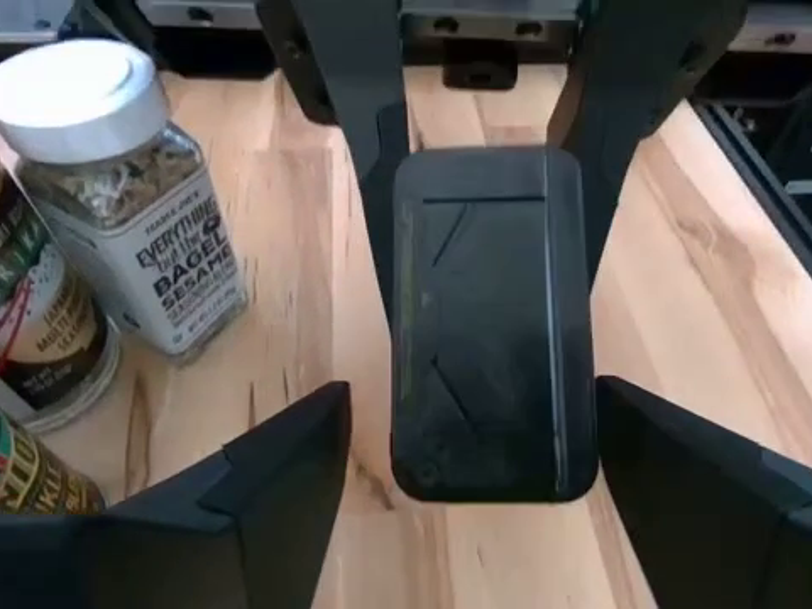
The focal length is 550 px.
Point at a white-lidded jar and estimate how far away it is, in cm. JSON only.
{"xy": [112, 171], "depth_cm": 15.3}
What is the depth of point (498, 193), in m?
0.088
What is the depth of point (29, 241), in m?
0.160
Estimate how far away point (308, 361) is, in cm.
22.3
